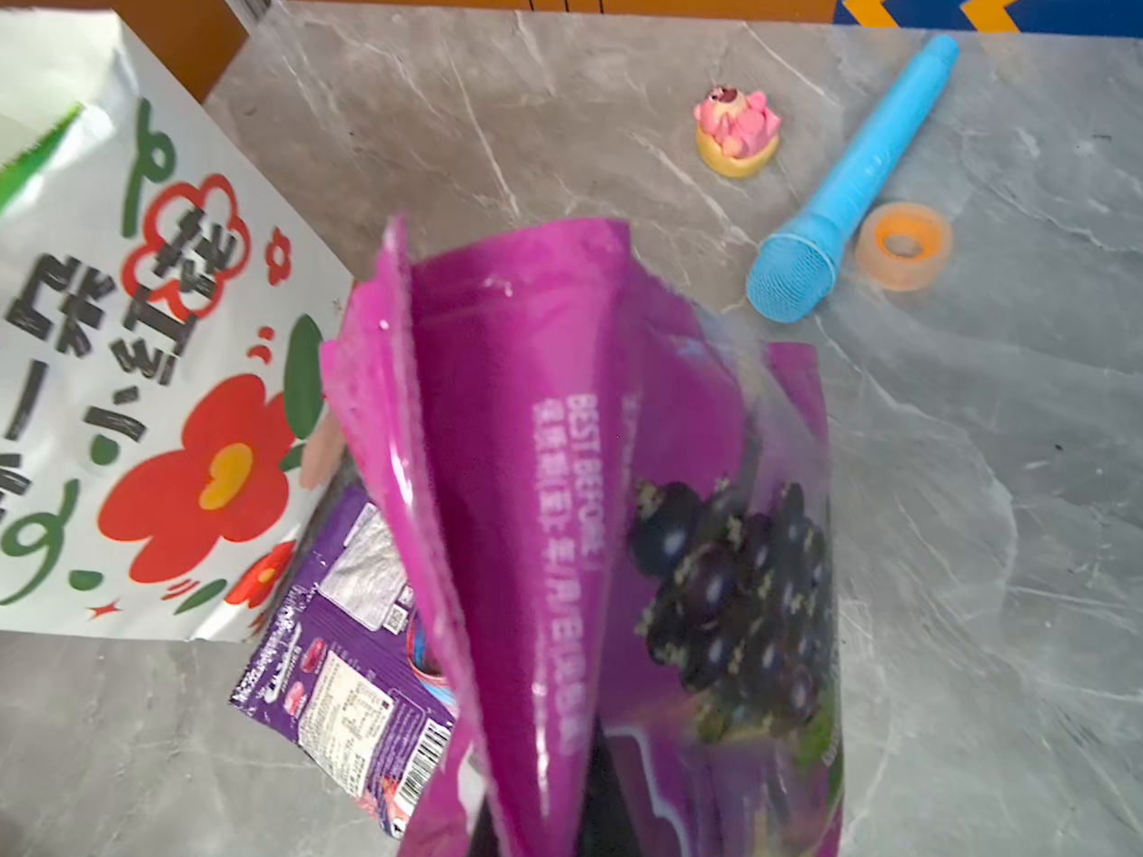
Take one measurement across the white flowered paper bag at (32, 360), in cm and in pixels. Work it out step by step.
Actual span ≈ 20.6 cm
Endpoints: (2, 628), (71, 14)
Span in the image = √((71 − 2)² + (628 − 14)²) = 618 px
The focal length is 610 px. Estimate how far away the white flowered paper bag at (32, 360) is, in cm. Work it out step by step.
Distance = focal length × actual span ÷ span in the image = 610 × 20.6 ÷ 618 = 20.3 cm
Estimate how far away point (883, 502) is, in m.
0.335
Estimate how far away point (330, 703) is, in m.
0.326
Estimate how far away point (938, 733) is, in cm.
28.9
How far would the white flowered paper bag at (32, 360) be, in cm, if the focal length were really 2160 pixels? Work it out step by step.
Distance = focal length × actual span ÷ span in the image = 2160 × 20.6 ÷ 618 = 72.0 cm
